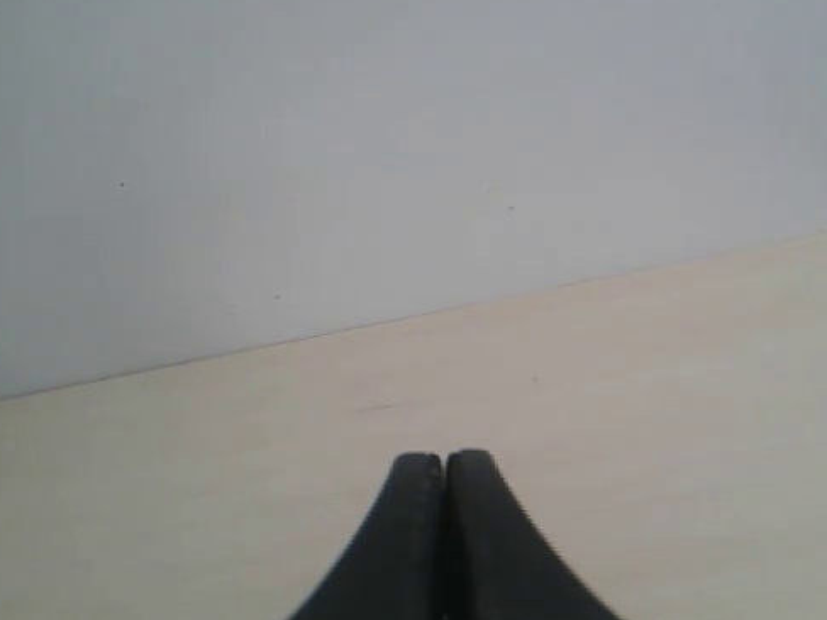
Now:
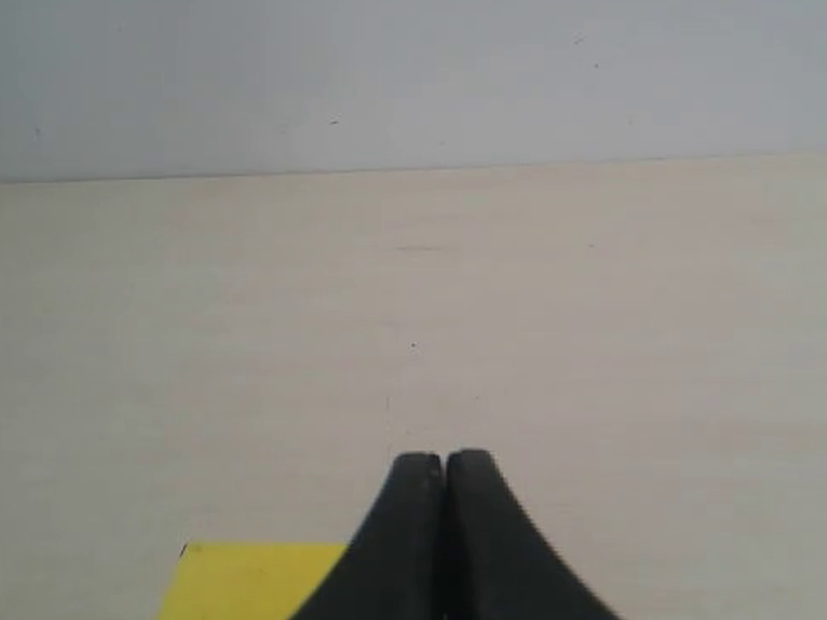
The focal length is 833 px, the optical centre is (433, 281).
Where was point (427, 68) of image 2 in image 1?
[359, 237]
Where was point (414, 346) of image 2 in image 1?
hidden
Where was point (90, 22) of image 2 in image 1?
[35, 247]
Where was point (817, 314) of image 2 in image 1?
[755, 416]
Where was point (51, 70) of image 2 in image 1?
[2, 296]
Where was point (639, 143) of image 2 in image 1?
[568, 272]
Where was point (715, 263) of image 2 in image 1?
[655, 380]
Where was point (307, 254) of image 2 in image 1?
[269, 434]
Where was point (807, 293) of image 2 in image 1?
[742, 397]
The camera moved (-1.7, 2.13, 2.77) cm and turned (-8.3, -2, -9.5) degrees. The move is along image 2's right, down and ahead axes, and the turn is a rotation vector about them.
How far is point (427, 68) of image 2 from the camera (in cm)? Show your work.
Same point in image 1: (359, 237)
Lens distortion: small
With the camera's turn undone = (359, 237) rotated by (8.3, 2, 9.5) degrees = (406, 105)
Shift in y = 105 − 68 = 37 px
Pixels from centre = 105 − 281 = -176 px
Depth = (focal length × move down − pixels from centre × move ahead) ÷ shift = (833 × 2.13 − (-176) × 2.77) ÷ 37 = (1774.29 − (-487.52)) ÷ 37 = 2261.81 ÷ 37 = 61.1 cm
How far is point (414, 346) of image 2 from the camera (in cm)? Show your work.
Same point in image 1: hidden, so can't triangulate
Estimated depth ≈ 45.6 cm
